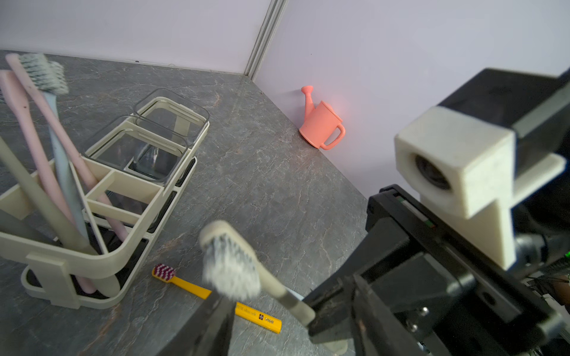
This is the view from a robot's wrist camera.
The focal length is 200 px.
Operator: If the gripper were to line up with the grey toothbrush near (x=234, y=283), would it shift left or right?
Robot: left
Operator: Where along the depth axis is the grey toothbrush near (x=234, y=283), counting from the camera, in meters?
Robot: 0.062 m
